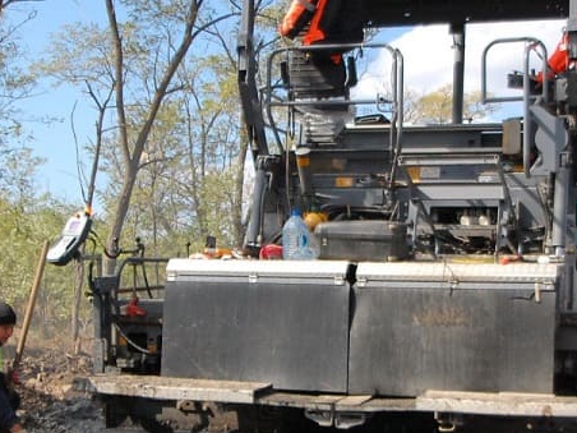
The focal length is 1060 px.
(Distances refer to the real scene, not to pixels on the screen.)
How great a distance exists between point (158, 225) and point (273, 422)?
2412 centimetres

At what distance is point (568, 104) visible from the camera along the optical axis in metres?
7.02

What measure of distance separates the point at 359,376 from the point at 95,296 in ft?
6.78

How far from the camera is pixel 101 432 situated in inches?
318

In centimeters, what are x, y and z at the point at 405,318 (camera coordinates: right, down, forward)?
(74, 65, 670)

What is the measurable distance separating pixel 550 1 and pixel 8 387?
5.39 m

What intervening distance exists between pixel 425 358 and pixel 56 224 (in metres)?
25.4

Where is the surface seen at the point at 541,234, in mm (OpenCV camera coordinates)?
(1755, 127, 7344)

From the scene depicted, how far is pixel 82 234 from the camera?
23.8 ft

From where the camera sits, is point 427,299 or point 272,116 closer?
point 427,299

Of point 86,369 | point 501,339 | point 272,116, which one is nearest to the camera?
point 501,339

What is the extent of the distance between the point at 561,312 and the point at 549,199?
89cm

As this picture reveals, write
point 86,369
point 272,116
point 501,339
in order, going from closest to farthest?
point 501,339 → point 272,116 → point 86,369

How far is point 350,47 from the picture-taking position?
24.0 feet

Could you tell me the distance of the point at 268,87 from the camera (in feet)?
25.8

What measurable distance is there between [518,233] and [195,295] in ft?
7.48

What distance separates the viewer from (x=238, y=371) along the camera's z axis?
710 cm

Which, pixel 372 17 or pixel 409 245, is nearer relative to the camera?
pixel 409 245

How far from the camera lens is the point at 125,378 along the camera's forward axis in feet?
23.7

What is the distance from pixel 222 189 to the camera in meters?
29.9

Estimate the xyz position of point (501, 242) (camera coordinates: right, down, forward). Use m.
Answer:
(1.47, 0.18, 7.32)

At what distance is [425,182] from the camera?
7686 millimetres
